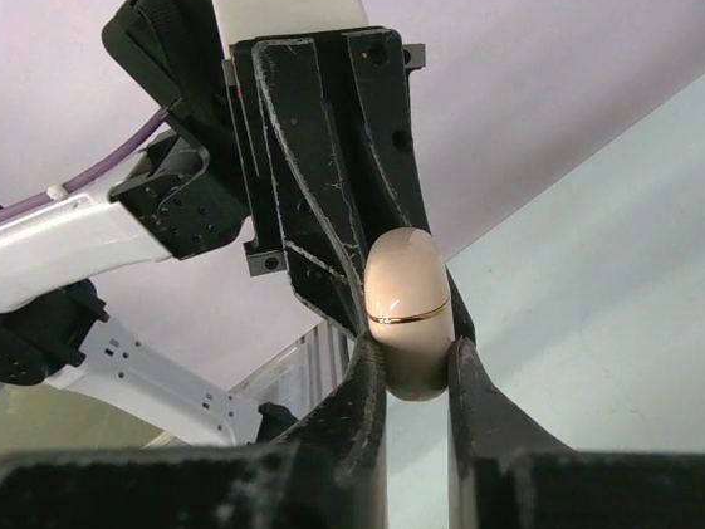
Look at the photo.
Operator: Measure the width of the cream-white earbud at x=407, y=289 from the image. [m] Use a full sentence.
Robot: The estimated width of the cream-white earbud at x=407, y=289 is 0.020 m.
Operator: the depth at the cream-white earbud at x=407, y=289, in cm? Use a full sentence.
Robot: In this image, the depth of the cream-white earbud at x=407, y=289 is roughly 13.0 cm.
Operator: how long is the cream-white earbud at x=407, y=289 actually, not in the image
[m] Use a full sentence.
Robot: A ruler laid along the cream-white earbud at x=407, y=289 would read about 0.043 m.
